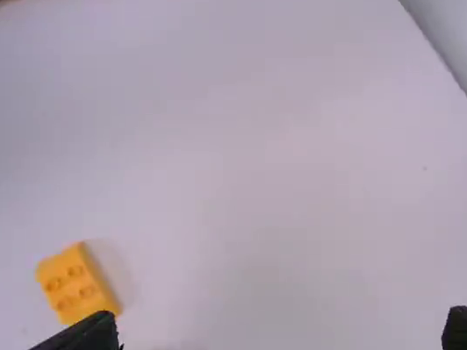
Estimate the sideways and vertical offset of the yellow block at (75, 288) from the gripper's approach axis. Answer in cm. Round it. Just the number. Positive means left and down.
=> [14, 8]
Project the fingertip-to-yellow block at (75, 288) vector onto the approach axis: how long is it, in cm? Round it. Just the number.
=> 12
